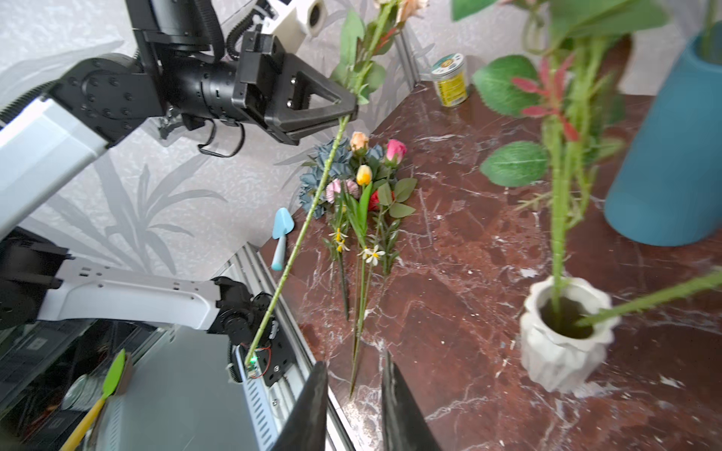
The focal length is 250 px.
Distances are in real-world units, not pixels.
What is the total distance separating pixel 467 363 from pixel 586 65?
343mm

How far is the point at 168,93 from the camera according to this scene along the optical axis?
0.874ft

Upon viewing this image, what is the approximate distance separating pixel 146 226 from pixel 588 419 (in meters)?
0.86

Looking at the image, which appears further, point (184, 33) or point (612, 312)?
point (184, 33)

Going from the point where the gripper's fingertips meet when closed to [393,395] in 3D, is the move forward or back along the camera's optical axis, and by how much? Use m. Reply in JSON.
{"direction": "back", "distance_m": 0.021}

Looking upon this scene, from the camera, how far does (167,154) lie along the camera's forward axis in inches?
23.02

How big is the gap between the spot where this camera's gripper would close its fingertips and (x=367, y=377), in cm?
35.4

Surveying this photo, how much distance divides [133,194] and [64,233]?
0.490ft

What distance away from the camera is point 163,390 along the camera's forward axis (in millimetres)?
601

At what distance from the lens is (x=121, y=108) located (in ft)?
0.78

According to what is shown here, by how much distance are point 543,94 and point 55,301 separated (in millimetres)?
481

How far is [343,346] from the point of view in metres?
0.45

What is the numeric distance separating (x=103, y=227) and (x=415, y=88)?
35.45 inches

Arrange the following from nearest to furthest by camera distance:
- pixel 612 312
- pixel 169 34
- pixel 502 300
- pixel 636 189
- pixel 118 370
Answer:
pixel 612 312 → pixel 169 34 → pixel 636 189 → pixel 502 300 → pixel 118 370

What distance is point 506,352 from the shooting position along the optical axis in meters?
0.34

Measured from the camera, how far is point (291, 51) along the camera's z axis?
0.28 m

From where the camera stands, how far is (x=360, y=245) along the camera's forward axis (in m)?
0.56

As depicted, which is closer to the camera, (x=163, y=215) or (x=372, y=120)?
(x=163, y=215)

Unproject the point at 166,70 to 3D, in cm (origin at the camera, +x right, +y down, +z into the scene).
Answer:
(-19.6, -15.4, 26.6)

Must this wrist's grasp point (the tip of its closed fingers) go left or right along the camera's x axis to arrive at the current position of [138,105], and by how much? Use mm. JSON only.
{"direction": "left", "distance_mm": 204}

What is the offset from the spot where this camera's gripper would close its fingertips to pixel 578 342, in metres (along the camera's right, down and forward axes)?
(0.153, 0.022, 0.076)

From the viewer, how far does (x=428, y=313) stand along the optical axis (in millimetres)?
413

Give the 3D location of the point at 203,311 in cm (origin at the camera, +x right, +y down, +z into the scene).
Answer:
(-23.4, 12.3, 39.8)

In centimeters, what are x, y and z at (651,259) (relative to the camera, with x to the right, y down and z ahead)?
(37.7, 3.8, 31.8)

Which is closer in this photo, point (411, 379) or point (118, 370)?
point (411, 379)

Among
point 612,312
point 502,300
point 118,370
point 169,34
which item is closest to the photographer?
point 612,312

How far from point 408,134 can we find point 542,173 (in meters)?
0.56
